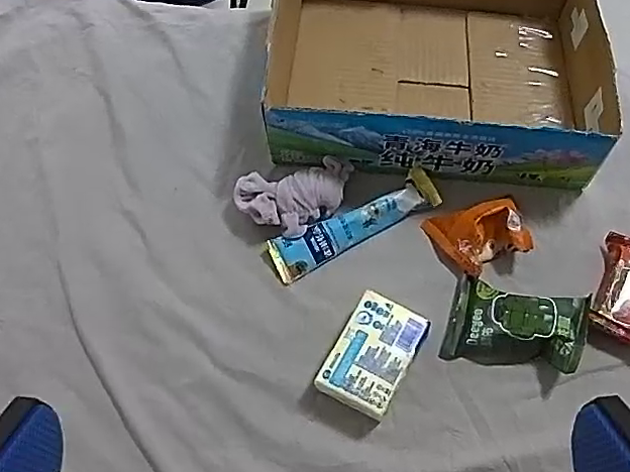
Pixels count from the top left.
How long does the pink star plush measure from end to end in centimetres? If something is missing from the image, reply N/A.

N/A

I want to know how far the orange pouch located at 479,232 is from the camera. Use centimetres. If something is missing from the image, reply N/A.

53.9cm

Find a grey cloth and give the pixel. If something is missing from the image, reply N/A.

70,260

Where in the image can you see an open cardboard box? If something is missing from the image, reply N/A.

443,59

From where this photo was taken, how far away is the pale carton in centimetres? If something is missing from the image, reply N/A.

48.2cm

